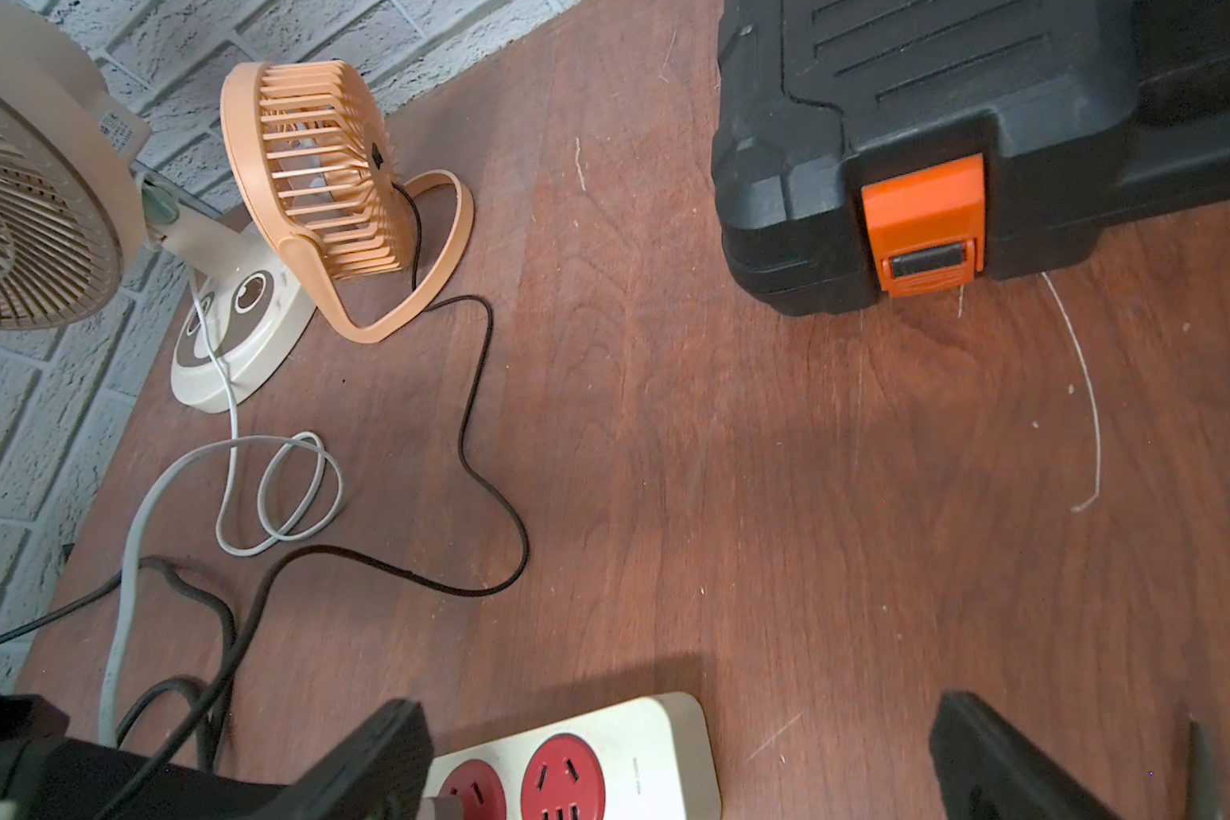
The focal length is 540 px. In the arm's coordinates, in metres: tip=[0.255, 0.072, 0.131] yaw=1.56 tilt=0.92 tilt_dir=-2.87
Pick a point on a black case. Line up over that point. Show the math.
Black case: pixel (1146, 86)
Spot straight below the gripper: (800, 702)
Error right in the picture ≈ 0.125 m
Error up in the picture ≈ 0.157 m
Picture right, in the arm's axes = (cos(yaw), sin(yaw)) = (cos(1.56), sin(1.56)) = (0.011, 1.000)
Picture up, in the arm's axes = (-sin(yaw), cos(yaw)) = (-1.000, 0.011)
Move = error right × picture right + error up × picture up = 0.125 × (0.011, 1.000) + 0.157 × (-1.000, 0.011) = (-0.156, 0.127) m
New position = tip + move = (0.255, 0.072) + (-0.156, 0.127) = (0.099, 0.199) m
Distance to move = √((-0.156)² + 0.127²) = 0.201 m
Lined up to begin with (within 0.02 m)? 0.201 ≥ 0.02, so no
